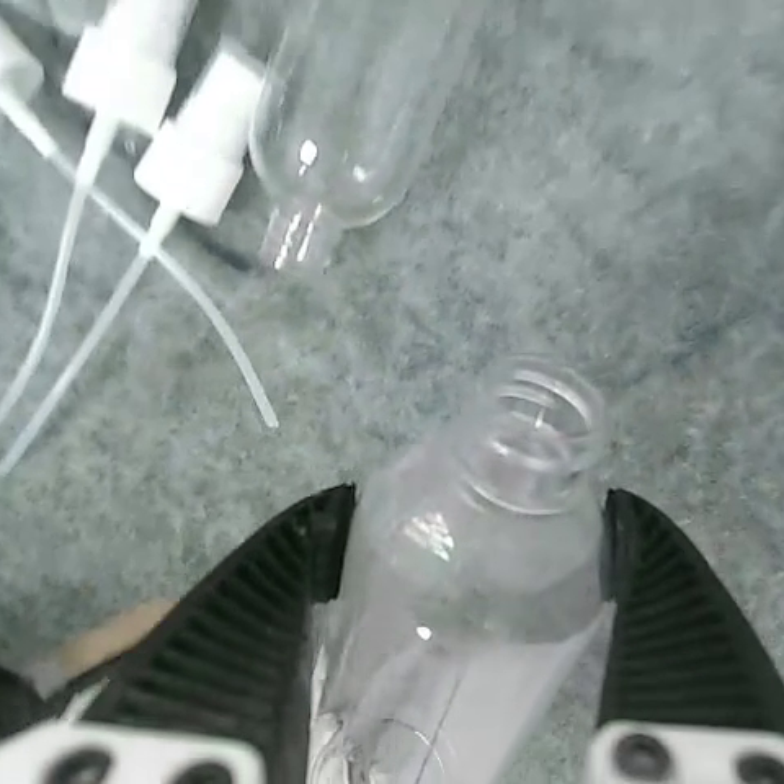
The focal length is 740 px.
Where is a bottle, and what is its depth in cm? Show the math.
Location: (361, 74)
Edge pixels: (265, 84), (423, 154)
Size in pixels = sqrt((423 - 265)^2 + (154 - 84)^2) = 173 px
Physical size ≈ 4.6 cm
Depth = focal length * physical size / size in pixels = 740 * 4.6 / 173 = 19.7 cm
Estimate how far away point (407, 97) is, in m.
0.203
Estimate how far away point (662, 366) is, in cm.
23.1
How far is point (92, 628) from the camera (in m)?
0.253
